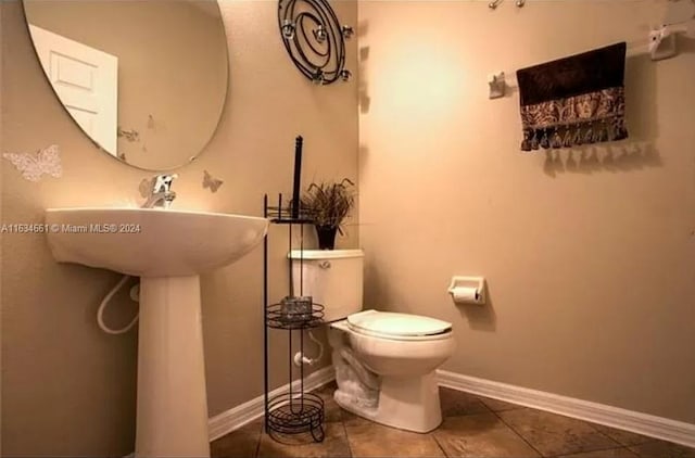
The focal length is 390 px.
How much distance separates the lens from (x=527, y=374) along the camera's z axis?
1.71 m

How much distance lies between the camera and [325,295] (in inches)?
66.3

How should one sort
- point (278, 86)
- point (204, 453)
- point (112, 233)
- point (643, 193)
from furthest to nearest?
point (278, 86) → point (643, 193) → point (204, 453) → point (112, 233)

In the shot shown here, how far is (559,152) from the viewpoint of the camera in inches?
64.0

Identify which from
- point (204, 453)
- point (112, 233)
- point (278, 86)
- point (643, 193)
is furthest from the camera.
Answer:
point (278, 86)

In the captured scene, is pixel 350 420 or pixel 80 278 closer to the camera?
pixel 80 278

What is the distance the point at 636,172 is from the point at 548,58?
23.1 inches

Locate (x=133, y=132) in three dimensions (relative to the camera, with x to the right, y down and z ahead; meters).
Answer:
(-0.68, -0.30, 1.23)

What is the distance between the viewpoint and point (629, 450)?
52.3 inches

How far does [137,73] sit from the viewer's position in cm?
125

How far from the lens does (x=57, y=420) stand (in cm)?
104

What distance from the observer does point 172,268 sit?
1.04 m

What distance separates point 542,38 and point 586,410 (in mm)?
1549

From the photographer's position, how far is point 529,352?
1700 millimetres

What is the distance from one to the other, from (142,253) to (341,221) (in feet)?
3.51

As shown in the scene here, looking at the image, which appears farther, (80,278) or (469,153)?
(469,153)

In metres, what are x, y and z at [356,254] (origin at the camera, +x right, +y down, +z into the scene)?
(0.04, 0.12, 1.79)

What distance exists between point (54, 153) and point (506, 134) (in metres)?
1.67

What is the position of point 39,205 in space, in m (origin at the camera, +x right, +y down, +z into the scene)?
(-0.81, -0.06, 1.02)

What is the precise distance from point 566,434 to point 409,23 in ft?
6.56

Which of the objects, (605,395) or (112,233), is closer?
(112,233)

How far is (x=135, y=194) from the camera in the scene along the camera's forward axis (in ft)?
4.04

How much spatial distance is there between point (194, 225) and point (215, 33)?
88 centimetres
